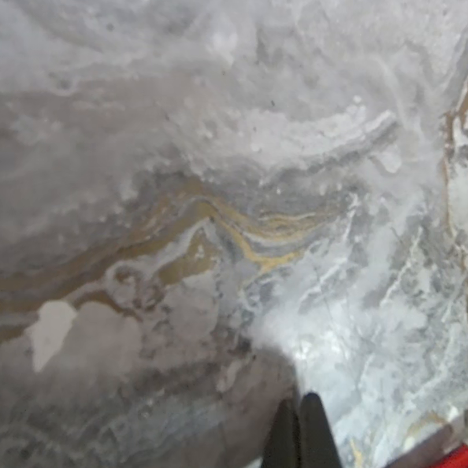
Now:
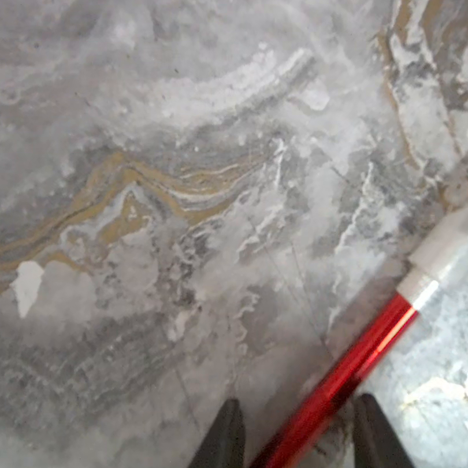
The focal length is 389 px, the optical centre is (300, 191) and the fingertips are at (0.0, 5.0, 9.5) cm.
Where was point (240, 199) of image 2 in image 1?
[311, 248]
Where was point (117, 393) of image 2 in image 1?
[149, 452]
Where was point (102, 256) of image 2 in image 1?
[156, 299]
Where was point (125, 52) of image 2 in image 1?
[221, 68]
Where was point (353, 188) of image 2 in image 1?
[404, 249]
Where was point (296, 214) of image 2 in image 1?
[356, 267]
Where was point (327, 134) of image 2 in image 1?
[393, 196]
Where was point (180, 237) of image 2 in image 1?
[247, 283]
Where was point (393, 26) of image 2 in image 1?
[458, 110]
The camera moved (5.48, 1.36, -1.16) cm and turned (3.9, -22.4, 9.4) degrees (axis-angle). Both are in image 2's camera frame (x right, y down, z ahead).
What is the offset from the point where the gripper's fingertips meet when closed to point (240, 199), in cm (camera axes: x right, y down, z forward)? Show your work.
Same point in image 1: (311, 248)
Lens distortion: small
Without the rotation = (311, 248) rotated by (-3.9, 22.4, -9.4) degrees = (487, 266)
Disparity in x = 487 − 240 = 247 px
Pixels from centre = 487 − 300 = 187 px
Depth = (focal length × move right − pixels from centre × move ahead) ÷ disparity = (389 × 5.48 − 187 × (-1.16)) ÷ 247 = (2131.72 − (-216.92)) ÷ 247 = 2348.64 ÷ 247 = 9.5 cm
Right of the camera = (x − centre x) × depth ÷ focal length = (240 − 300) × 9.5 ÷ 389 = -1.5 cm
Down from the camera = (y − centre y) × depth ÷ focal length = (199 − 191) × 9.5 ÷ 389 = 0.2 cm
From the fingertips = (right, down, depth) − fingertips = (-1.5, 0.2, 9.5) − (0.0, 5.0, 9.5) = (-1.5, -4.8, 0.0) cm
Would the fingertips close on that exact spot? no
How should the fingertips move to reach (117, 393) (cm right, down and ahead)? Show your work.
Same point in image 1: (149, 452)
Lens distortion: small
Without the rotation = (149, 452) rotated by (-3.9, 22.4, -9.4) degrees = (350, 487)
Disparity in x = 350 − 117 = 233 px
Pixels from centre = 350 − 300 = 50 px
Depth = (focal length × move right − pixels from centre × move ahead) ÷ disparity = (389 × 5.48 − 50 × (-1.16)) ÷ 233 = (2131.72 − (-58)) ÷ 233 = 2189.72 ÷ 233 = 9.4 cm
Right of the camera ≈ -4.4 cm
Down from the camera ≈ 4.5 cm
From the fingertips = (right, down, depth) − fingertips = (-4.4, 4.5, 9.4) − (0.0, 5.0, 9.5) = (-4.4, -0.5, -0.1) cm
Would the fingertips close on that exact spot? maybe
